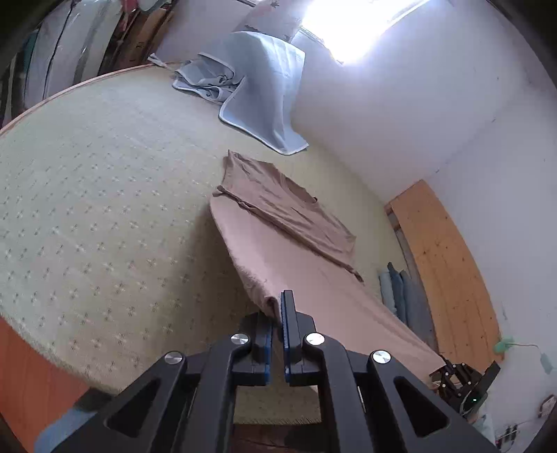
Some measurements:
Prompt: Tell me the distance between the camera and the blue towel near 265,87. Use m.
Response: Seen from the camera, the blue towel near 265,87 lies at a depth of 0.776 m.

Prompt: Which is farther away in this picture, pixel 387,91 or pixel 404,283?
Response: Measured from the camera, the farther of pixel 387,91 and pixel 404,283 is pixel 387,91.

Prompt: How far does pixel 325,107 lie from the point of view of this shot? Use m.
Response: Relative to the camera, pixel 325,107 sits at a depth of 1.202 m.

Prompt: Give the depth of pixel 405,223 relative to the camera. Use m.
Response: The scene depth at pixel 405,223 is 1.390 m.

